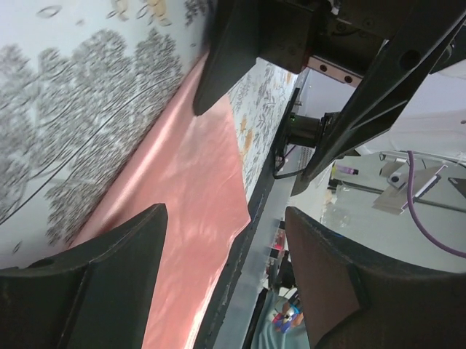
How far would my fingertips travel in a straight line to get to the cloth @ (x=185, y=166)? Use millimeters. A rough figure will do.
70
